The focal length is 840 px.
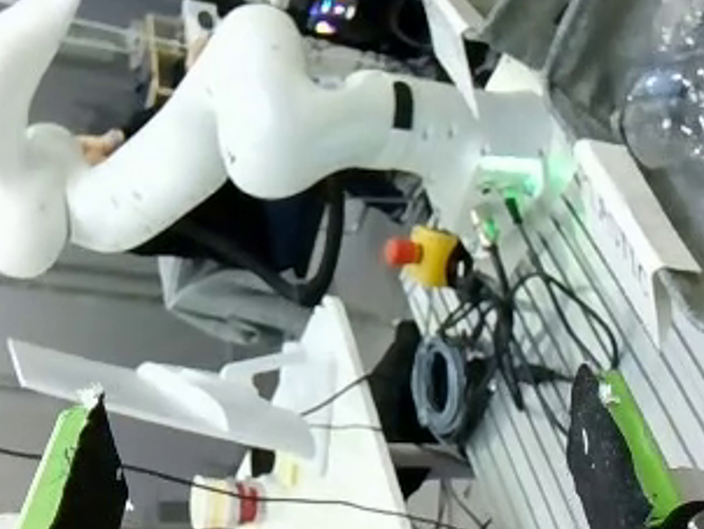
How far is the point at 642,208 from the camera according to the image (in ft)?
1.78

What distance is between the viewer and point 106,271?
3.80 m

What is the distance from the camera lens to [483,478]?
3.461 feet

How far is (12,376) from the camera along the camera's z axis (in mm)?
3140

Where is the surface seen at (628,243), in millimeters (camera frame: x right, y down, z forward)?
(183, -12, 545)

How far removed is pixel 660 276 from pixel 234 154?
527mm

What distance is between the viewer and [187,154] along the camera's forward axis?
899 mm

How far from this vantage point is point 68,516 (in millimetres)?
118

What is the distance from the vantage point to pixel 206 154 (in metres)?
0.91

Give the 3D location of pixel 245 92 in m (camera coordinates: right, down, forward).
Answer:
(-0.110, -0.180, 0.872)

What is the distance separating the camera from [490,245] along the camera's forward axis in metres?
0.99

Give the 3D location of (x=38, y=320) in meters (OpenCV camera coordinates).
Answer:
(-1.313, 0.247, 3.412)

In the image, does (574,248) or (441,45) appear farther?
(574,248)

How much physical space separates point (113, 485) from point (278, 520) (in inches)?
50.96

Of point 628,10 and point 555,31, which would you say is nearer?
point 628,10

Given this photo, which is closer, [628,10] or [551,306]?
[628,10]

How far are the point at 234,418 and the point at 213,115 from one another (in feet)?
1.19

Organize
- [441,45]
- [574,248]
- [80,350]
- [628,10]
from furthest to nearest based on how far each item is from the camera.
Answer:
[80,350] → [574,248] → [441,45] → [628,10]

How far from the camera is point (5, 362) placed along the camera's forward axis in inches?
124.96

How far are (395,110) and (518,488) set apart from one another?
47.0 cm

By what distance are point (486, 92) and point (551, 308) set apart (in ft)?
0.90

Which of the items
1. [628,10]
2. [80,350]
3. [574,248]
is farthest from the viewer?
[80,350]

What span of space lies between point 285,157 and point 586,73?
37.4 centimetres
